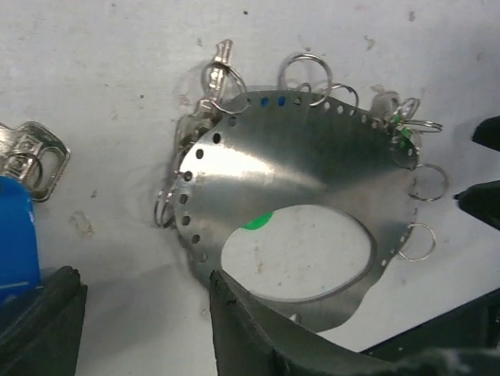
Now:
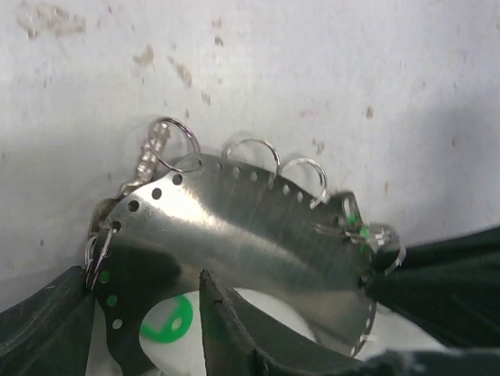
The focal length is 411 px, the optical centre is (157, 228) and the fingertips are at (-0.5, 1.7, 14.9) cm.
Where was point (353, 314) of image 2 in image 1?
[400, 208]
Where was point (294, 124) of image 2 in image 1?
[349, 17]
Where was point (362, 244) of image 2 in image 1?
[402, 141]
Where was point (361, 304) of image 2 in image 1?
[407, 196]
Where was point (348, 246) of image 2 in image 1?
[390, 146]
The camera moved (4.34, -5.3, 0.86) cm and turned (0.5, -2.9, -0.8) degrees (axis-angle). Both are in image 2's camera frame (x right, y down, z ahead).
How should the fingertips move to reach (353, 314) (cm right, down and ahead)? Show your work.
Match in image 1: (400, 208)
Lens distortion: small
With the camera's turn undone = (400, 208) rotated by (-0.5, 2.9, 0.8) degrees = (429, 215)
Shift in y = 215 - 314 = -99 px
Pixels from centre = 215 - 228 = -13 px
Depth = (focal length * move down - pixels from centre * move ahead) / shift = (411 * (-5.3) - (-13) * 0.86) / (-99) = (-2178.3 - (-11.18)) / (-99) = -2167.12 / (-99) = 21.9 cm
Right of the camera = (x - centre x) * depth / focal length = (353 - 157) * 21.9 / 411 = 10.4 cm
Down from the camera = (y - centre y) * depth / focal length = (314 - 228) * 21.9 / 411 = 4.6 cm
Offset = (right, down, depth) - fingertips = (10.4, 4.6, 21.9) - (-0.5, 1.7, 14.9) = (10.9, 2.9, 7.0) cm
Between the fingers? no
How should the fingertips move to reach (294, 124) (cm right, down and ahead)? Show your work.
Match in image 1: (349, 17)
Lens distortion: small
With the camera's turn undone = (349, 17) rotated by (-0.5, 2.9, 0.8) degrees = (377, 19)
Shift in y = 19 - 124 = -105 px
Pixels from centre = 19 - 228 = -209 px
Depth = (focal length * move down - pixels from centre * move ahead) / shift = (411 * (-5.3) - (-209) * 0.86) / (-105) = (-2178.3 - (-179.74)) / (-105) = -1998.56 / (-105) = 19.0 cm
Right of the camera = (x - centre x) * depth / focal length = (294 - 157) * 19.0 / 411 = 6.3 cm
Down from the camera = (y - centre y) * depth / focal length = (124 - 228) * 19.0 / 411 = -4.8 cm
Offset = (right, down, depth) - fingertips = (6.3, -4.8, 19.0) - (-0.5, 1.7, 14.9) = (6.8, -6.5, 4.1) cm
Between the fingers? no
